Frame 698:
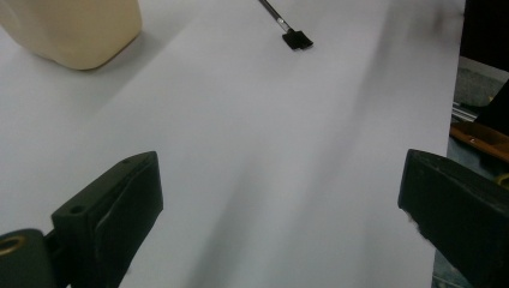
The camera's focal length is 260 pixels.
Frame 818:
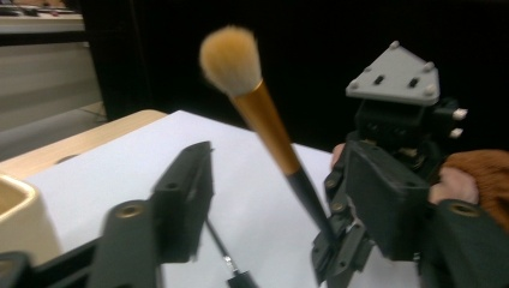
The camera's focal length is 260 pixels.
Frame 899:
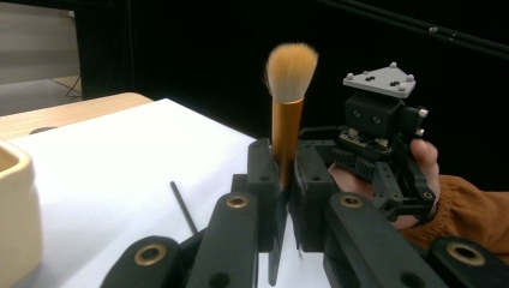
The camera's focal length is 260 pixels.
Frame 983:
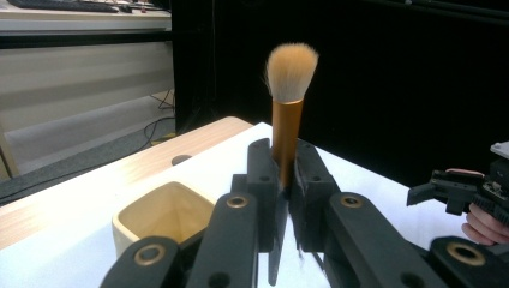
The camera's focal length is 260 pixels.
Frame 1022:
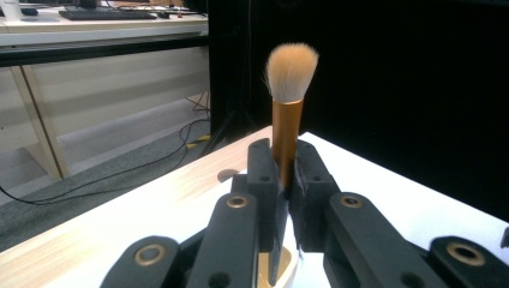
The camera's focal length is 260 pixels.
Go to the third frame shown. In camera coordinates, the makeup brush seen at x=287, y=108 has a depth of 0.08 metres.
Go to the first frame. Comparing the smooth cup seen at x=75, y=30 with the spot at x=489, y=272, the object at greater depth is the smooth cup seen at x=75, y=30.
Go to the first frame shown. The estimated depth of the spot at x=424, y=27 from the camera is 0.31 metres.
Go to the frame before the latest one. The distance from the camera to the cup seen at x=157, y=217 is 0.28 metres.
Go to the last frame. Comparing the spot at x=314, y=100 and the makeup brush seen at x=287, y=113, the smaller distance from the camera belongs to the makeup brush seen at x=287, y=113.
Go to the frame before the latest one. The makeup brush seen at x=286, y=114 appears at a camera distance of 0.08 metres.
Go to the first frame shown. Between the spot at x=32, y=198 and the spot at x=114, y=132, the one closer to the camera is the spot at x=32, y=198.
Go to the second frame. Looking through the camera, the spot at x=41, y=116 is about 1.37 metres away.
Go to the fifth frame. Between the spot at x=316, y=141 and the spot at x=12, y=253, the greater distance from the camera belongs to the spot at x=316, y=141.
